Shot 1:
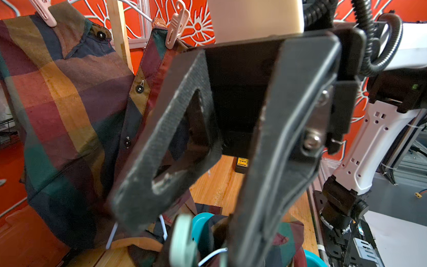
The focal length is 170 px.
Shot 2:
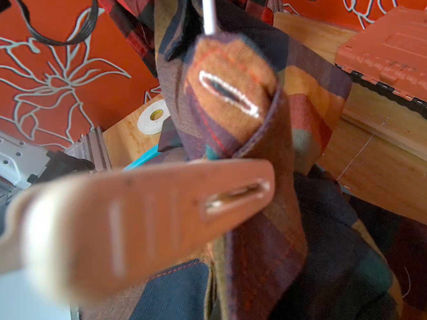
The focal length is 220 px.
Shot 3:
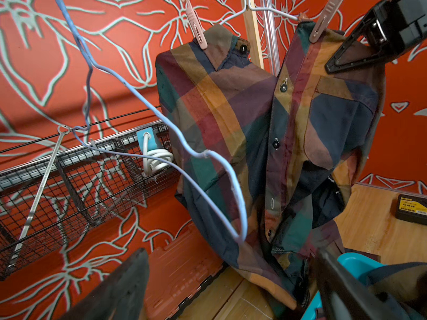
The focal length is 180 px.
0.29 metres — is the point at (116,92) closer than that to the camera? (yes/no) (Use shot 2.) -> no
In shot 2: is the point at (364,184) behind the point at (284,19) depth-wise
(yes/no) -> no
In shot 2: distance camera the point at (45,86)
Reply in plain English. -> Measured from the camera, the point at (45,86) is 0.631 metres away.
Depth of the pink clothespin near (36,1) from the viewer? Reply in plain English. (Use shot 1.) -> The pink clothespin near (36,1) sits 0.227 metres from the camera.
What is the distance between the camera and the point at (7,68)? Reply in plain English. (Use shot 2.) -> The point at (7,68) sits 0.582 metres from the camera.
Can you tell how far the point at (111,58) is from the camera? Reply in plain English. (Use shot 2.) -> From the lens, the point at (111,58) is about 0.660 metres away.
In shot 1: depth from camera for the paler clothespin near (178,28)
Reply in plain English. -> The image puts the paler clothespin near (178,28) at a depth of 0.239 metres.
